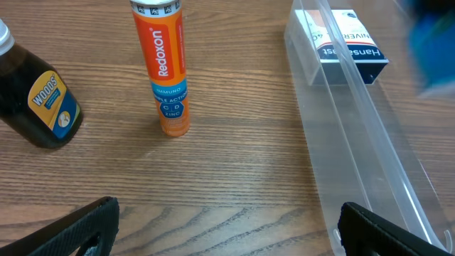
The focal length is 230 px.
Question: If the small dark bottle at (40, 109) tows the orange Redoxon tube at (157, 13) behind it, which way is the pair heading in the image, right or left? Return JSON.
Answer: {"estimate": "left"}

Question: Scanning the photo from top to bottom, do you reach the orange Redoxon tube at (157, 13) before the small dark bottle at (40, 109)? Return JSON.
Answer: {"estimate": "yes"}

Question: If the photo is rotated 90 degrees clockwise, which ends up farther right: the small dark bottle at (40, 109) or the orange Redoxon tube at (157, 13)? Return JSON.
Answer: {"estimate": "the orange Redoxon tube"}

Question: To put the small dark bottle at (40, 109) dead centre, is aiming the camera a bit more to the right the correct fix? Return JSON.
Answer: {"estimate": "no"}

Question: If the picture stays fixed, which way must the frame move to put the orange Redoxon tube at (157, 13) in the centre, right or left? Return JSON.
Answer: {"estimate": "left"}

